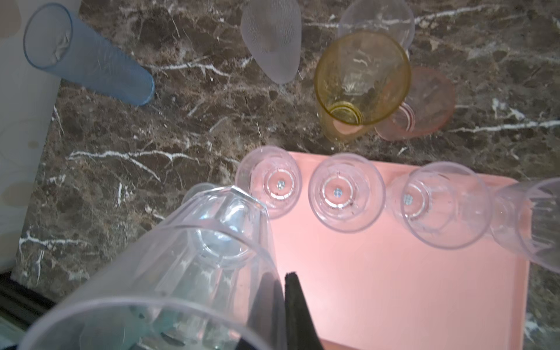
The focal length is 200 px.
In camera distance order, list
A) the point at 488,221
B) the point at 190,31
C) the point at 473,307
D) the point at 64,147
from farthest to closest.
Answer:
the point at 64,147, the point at 190,31, the point at 473,307, the point at 488,221

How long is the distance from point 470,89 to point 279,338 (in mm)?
392

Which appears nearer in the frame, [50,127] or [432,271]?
[432,271]

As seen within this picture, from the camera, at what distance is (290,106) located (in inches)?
13.12

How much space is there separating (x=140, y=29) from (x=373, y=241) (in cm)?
57.3

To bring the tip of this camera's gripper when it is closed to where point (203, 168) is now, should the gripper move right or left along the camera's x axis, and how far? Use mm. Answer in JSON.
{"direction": "left", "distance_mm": 137}

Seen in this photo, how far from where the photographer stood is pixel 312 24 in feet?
1.10

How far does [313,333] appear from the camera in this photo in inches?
2.40

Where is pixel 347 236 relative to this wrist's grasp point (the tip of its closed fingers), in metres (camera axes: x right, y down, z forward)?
(0.105, 0.039, 0.207)

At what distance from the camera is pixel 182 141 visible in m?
0.37

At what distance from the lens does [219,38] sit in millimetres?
365

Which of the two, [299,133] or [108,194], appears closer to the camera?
[299,133]

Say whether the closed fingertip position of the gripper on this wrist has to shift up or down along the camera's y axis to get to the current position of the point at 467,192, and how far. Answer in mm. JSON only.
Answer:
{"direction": "up", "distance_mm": 30}

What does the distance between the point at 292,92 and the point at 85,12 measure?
498 mm

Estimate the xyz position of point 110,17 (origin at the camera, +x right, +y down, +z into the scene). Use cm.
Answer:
(-36.0, -30.9, 41.6)

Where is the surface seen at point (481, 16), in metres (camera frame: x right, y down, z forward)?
(0.296, -0.217, 0.288)

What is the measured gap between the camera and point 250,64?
350 mm

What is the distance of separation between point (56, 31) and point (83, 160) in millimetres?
225

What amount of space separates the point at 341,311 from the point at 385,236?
12.6 cm

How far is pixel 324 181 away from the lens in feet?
1.01

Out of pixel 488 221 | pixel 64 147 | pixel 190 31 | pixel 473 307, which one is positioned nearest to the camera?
pixel 488 221

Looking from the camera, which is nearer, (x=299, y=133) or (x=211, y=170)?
(x=299, y=133)

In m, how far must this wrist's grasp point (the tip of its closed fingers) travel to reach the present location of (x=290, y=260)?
0.23

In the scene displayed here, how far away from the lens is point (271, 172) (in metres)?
0.33

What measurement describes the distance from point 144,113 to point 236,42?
22.0 cm

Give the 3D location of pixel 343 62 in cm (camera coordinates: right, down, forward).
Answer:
(6.4, -10.4, 19.7)

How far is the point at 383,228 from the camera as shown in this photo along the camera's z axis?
0.960ft
